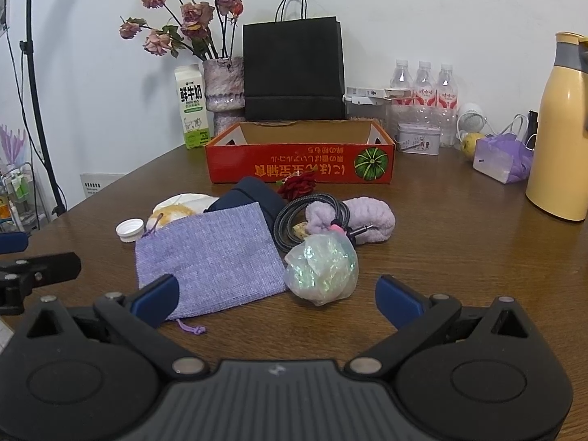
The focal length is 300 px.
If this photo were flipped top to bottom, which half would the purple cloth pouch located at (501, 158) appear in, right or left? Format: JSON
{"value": "right"}
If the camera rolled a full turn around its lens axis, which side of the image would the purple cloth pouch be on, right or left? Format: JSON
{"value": "right"}
